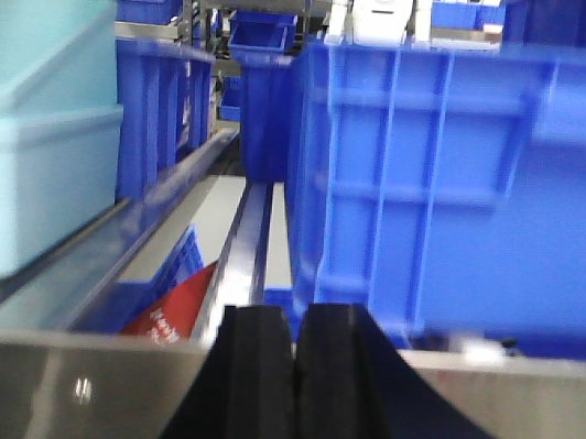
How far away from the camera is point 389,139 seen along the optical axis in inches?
11.28

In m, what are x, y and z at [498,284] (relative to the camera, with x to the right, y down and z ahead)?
(0.119, 0.038, 0.320)

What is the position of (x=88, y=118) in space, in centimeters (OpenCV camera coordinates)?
(-16.7, -8.3, 44.3)

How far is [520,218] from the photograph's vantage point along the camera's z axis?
306 mm

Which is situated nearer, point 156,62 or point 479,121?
point 479,121

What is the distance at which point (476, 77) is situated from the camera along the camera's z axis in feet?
0.91

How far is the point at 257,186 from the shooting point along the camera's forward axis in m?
0.70

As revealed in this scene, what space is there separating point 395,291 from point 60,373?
0.18m

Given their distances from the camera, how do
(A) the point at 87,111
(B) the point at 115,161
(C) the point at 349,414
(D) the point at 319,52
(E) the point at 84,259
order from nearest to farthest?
(C) the point at 349,414, (D) the point at 319,52, (E) the point at 84,259, (A) the point at 87,111, (B) the point at 115,161

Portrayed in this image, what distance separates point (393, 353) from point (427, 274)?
23.0 cm

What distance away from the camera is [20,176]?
1.126 feet

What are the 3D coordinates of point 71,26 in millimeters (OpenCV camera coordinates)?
(-201, -175, 489)

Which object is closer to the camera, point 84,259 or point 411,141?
point 411,141

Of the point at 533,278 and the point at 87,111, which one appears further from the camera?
the point at 87,111

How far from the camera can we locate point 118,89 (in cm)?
53.4

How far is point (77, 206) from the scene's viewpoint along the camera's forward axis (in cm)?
45.5

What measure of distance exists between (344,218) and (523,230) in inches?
3.96

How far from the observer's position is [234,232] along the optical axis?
1.677ft

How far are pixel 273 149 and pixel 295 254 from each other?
14.36 inches

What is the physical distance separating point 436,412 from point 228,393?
3.1 centimetres

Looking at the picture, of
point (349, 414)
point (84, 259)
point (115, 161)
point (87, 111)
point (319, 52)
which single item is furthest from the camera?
point (115, 161)

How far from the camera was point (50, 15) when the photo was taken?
0.49 m

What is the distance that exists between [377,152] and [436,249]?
2.62 inches
